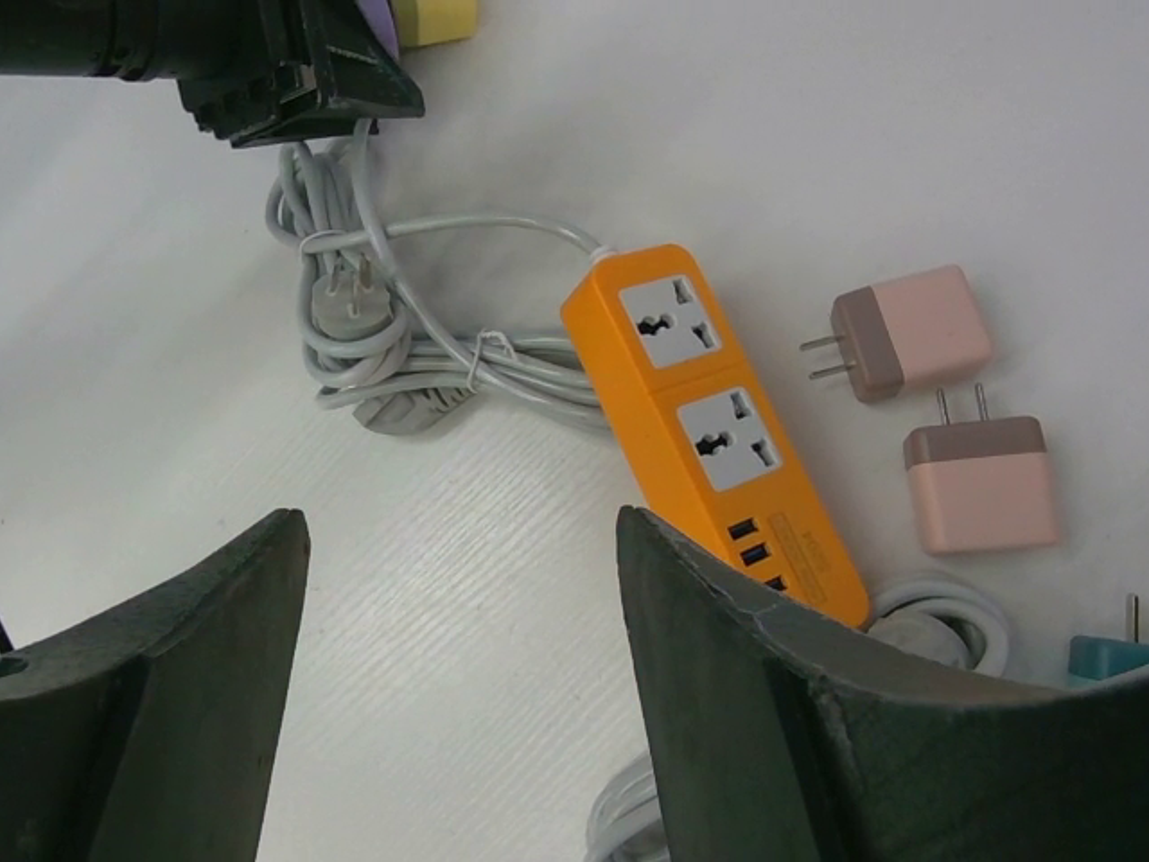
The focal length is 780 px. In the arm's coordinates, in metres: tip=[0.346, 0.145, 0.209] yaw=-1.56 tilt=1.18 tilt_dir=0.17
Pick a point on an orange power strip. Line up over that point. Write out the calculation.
Orange power strip: at (715, 466)
Spot straight below the gripper: (624, 587)
Error right in the picture ≈ 0.043 m
Error up in the picture ≈ 0.038 m
Picture right, in the arm's axes = (cos(yaw), sin(yaw)) = (cos(-1.56), sin(-1.56)) = (0.011, -1.000)
Picture up, in the arm's axes = (-sin(yaw), cos(yaw)) = (1.000, 0.011)
Move = error right · picture right + error up · picture up = 0.043 · (0.011, -1.000) + 0.038 · (1.000, 0.011) = (0.038, -0.043) m
New position = tip + move = (0.346, 0.145) + (0.038, -0.043) = (0.384, 0.102) m
Length of the move = √(0.038² + (-0.043)²) = 0.057 m
Lined up before the move (within 0.02 m)? 0.057 ≥ 0.02, so no
